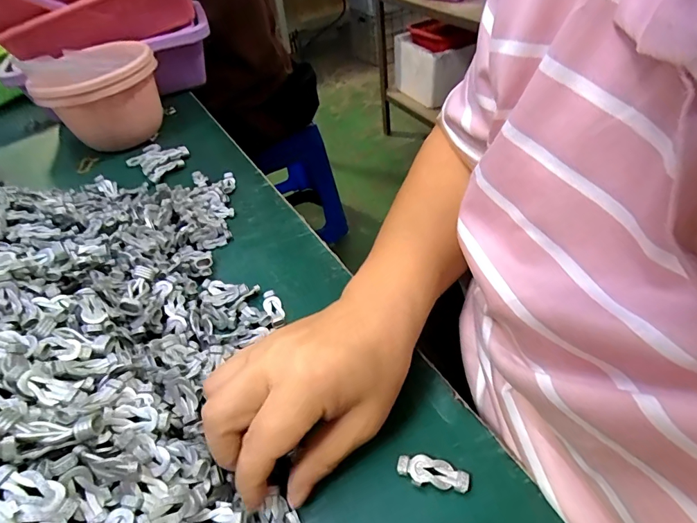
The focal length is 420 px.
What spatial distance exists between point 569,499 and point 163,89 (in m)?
0.697

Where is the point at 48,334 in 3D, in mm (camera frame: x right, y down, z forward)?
(-184, 45, 249)

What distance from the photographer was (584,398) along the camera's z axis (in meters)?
0.166

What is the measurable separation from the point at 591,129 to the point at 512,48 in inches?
2.27

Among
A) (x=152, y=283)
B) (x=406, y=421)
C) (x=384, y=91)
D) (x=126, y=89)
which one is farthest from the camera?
(x=384, y=91)

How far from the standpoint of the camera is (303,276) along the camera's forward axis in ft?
1.146

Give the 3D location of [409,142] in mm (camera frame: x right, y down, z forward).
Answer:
(240, -470, 1658)

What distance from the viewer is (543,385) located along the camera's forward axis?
18.9 cm

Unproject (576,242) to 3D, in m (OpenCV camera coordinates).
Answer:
(0.103, -0.009, 0.191)

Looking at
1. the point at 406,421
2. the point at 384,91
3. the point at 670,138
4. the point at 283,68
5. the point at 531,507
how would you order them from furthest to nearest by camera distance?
the point at 384,91, the point at 283,68, the point at 406,421, the point at 531,507, the point at 670,138

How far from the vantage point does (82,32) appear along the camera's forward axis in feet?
1.844

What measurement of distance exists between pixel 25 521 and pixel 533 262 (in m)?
0.246

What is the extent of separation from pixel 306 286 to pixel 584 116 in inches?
8.91

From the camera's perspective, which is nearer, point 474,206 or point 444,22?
point 474,206

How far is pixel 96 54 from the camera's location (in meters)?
0.498

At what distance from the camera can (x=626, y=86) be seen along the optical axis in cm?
16.6

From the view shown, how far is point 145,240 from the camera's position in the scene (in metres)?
0.356

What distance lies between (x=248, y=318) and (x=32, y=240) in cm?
18.7

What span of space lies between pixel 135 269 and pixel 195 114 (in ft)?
1.290

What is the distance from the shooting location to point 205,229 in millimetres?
390

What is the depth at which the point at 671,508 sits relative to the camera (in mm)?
148

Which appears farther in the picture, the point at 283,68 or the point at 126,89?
the point at 283,68

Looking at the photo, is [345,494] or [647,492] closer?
[647,492]
